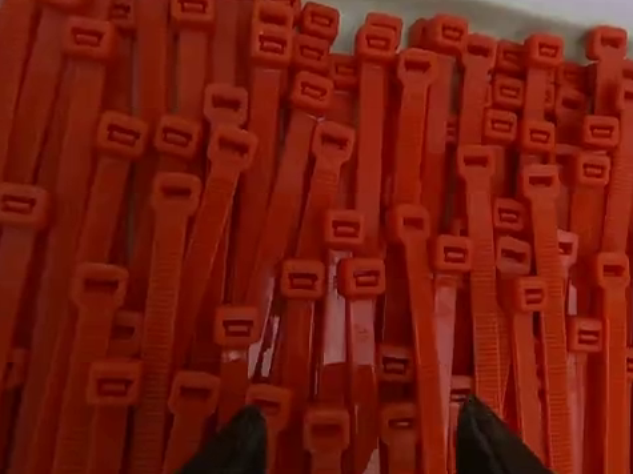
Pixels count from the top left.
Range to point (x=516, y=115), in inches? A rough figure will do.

About 5 inches.

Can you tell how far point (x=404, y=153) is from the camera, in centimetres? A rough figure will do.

Somewhere near 12 centimetres.

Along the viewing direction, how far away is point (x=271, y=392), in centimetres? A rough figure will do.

I'd estimate 11 centimetres.

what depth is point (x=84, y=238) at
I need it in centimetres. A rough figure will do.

Roughly 11 centimetres.

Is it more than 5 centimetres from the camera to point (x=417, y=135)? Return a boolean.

True

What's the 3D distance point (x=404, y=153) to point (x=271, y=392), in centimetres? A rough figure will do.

Best guess: 6 centimetres.

